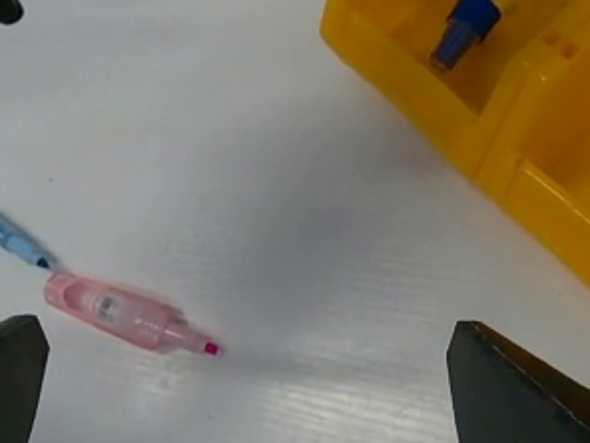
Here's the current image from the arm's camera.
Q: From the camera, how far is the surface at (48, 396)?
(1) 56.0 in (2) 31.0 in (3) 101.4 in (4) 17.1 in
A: 4
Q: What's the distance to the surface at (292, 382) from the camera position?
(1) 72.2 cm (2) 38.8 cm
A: 2
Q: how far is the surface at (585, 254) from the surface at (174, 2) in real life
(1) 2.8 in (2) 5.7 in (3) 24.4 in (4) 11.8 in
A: 4
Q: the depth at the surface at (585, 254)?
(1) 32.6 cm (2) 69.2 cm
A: 1
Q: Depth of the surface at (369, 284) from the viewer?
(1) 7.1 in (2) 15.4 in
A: 2
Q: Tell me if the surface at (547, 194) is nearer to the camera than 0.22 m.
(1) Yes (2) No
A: 2
